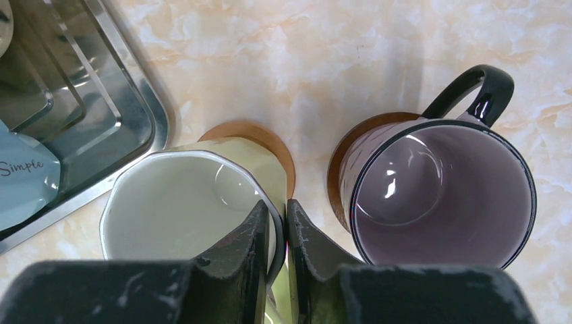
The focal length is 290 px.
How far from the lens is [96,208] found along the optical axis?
0.849 feet

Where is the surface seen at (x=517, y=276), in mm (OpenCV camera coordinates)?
(194, 94, 241)

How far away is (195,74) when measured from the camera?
23.5cm

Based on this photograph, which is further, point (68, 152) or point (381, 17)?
point (68, 152)

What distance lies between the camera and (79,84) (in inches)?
9.54

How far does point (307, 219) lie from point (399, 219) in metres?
0.14

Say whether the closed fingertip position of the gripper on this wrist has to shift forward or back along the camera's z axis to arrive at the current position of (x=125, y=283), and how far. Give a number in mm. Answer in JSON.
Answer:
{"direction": "back", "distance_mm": 117}

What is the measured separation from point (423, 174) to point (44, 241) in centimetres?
34.0

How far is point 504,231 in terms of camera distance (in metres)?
0.15

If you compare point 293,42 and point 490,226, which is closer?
point 490,226

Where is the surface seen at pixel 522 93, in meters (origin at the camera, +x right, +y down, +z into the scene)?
(0.180, -0.054, 0.220)

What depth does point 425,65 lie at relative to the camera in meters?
0.22

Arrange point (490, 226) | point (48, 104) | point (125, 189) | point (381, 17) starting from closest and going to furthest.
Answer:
point (125, 189) < point (490, 226) < point (381, 17) < point (48, 104)

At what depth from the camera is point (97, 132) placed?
0.25 meters

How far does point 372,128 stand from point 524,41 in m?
0.13

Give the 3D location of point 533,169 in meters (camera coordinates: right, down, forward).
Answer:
(0.195, 0.004, 0.228)

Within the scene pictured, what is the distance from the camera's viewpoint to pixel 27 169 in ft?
0.70

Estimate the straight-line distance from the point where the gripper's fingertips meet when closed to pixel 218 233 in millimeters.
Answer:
58

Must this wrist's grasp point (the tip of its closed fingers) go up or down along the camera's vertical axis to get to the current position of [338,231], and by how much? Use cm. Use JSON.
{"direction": "down", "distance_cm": 3.7}

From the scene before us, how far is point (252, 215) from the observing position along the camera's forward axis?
117 mm

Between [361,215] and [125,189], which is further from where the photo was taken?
[361,215]

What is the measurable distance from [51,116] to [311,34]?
231 mm

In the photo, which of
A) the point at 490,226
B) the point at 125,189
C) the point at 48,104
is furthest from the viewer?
the point at 48,104

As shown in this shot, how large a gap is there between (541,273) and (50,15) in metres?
0.46

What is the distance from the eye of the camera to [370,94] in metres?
0.23

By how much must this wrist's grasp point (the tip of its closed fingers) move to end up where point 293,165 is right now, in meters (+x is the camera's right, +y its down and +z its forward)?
(0.009, -0.020, 0.087)

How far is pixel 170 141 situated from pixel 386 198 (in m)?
0.18
